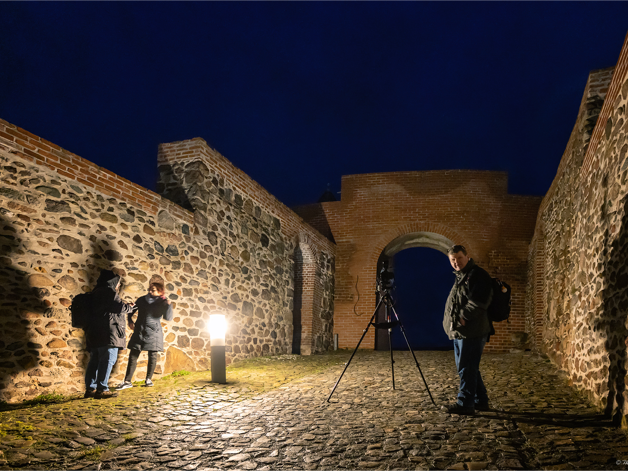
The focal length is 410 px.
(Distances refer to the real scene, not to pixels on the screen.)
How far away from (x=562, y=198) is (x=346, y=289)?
6623 millimetres

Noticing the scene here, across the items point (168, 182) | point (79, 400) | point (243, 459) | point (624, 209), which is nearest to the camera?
point (243, 459)

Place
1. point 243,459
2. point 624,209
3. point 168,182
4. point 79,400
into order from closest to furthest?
1. point 243,459
2. point 624,209
3. point 79,400
4. point 168,182

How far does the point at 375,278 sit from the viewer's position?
1219 cm

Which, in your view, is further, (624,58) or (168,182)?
(168,182)

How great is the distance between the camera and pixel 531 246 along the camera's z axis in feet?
35.5

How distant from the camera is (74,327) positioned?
4335 mm

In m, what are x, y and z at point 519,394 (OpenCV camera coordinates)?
(2.23, 1.73, 4.39)

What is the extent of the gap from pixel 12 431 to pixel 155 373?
101 inches

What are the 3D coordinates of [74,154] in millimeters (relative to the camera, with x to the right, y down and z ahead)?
(-2743, -928, 4738)

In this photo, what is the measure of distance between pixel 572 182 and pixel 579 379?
10.1 ft

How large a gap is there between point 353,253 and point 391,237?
124 cm

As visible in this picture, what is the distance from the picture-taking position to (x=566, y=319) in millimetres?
5658

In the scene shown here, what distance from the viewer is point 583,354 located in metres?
4.44

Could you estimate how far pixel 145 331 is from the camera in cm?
491

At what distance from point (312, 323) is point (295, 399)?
604 centimetres

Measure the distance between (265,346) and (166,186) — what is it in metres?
3.83

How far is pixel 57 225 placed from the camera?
439cm

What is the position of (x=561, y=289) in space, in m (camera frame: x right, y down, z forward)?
(3.83, 0.84, 6.22)

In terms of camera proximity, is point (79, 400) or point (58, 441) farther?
point (79, 400)

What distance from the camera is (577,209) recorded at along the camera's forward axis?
552 cm

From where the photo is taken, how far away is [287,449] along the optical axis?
268cm
